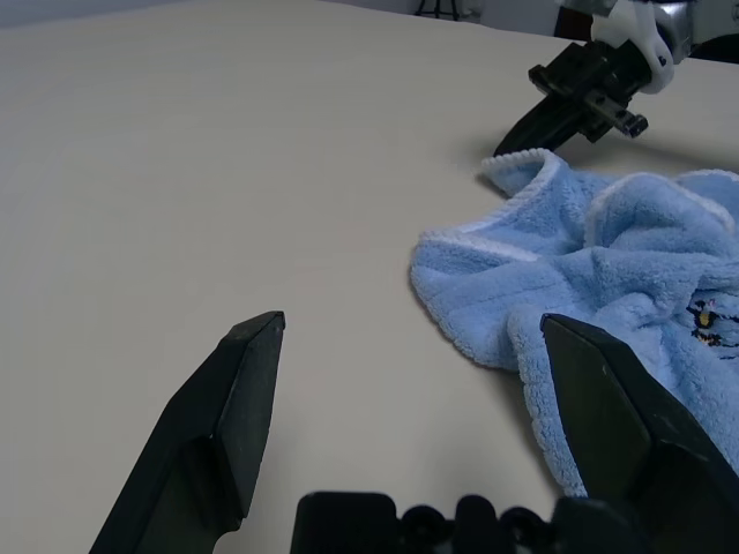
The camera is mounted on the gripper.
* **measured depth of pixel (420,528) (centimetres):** 6
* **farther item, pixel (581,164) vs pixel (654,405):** pixel (581,164)
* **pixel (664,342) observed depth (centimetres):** 20
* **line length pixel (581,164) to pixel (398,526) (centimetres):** 39
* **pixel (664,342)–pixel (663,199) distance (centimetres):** 7
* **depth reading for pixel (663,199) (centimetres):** 22
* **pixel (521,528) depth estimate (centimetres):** 6
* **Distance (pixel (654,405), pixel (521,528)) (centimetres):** 4
